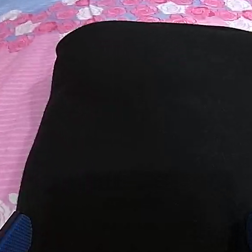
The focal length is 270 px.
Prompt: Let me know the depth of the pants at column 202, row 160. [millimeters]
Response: Maybe 124 mm.

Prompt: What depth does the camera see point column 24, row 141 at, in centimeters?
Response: Looks like 19.3 cm.

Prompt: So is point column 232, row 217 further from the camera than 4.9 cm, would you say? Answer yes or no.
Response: Yes

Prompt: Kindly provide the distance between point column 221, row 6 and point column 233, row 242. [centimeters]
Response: That's roughly 28.9 cm.

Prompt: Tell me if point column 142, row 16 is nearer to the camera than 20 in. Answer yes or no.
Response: Yes

